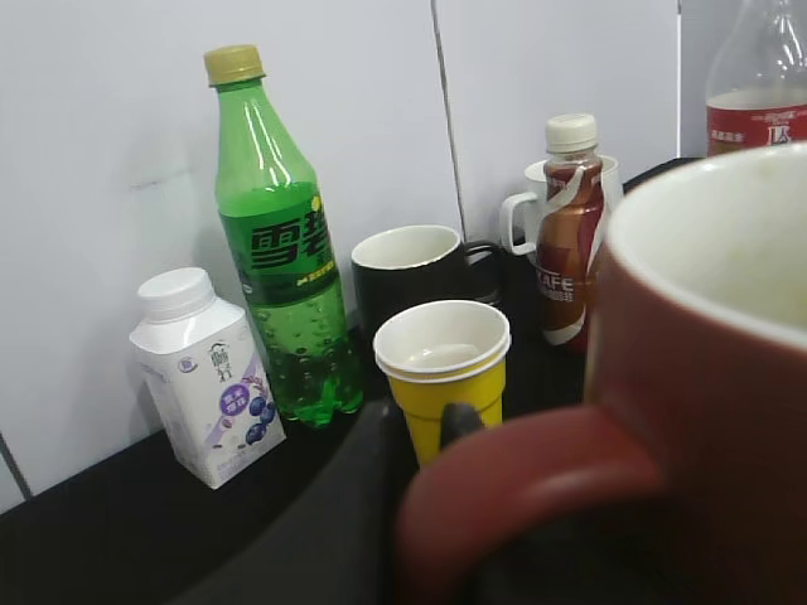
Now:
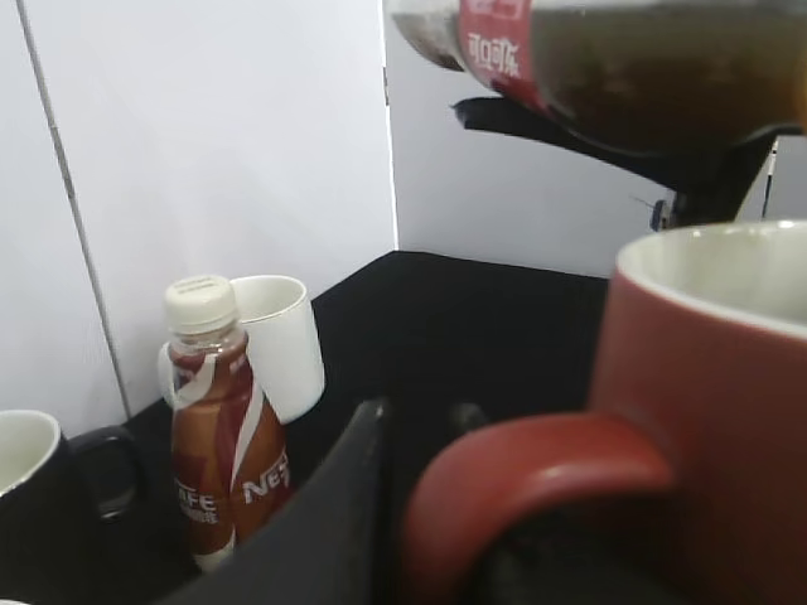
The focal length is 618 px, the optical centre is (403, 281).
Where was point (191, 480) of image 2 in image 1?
[555, 267]
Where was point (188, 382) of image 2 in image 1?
[560, 191]
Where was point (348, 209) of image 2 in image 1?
[637, 114]
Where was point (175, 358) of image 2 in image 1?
[550, 172]
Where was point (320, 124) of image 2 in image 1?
[619, 30]
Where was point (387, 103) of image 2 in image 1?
[679, 13]
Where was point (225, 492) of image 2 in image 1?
[582, 277]
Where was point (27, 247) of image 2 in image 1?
[417, 123]
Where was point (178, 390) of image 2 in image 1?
[550, 199]
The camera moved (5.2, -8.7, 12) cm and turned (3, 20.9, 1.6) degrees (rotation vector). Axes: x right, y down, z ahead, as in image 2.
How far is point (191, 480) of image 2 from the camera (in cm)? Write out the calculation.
Match in image 1: (555, 267)
Lens distortion: small
With the camera's turn undone = (555, 267) rotated by (-3, -20.9, -1.6) degrees = (326, 299)
Parallax in y = 299 - 480 = -181 px
Pixels from centre = 299 - 281 = 18 px
Depth = (focal length * move down - pixels from centre * move ahead) / parallax = (618 * (-8.7) - 18 * 12) / (-181) = (-5376.6 - 216) / (-181) = -5592.6 / (-181) = 30.9 cm
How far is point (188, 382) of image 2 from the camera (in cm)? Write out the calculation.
Match in image 1: (560, 191)
Lens distortion: small
With the camera's turn undone = (560, 191) rotated by (-3, -20.9, -1.6) degrees = (329, 225)
Parallax in y = 225 - 382 = -157 px
Pixels from centre = 225 - 281 = -56 px
Depth = (focal length * move down - pixels from centre * move ahead) / parallax = (618 * (-8.7) - (-56) * 12) / (-157) = (-5376.6 - (-672)) / (-157) = -4704.6 / (-157) = 30.0 cm
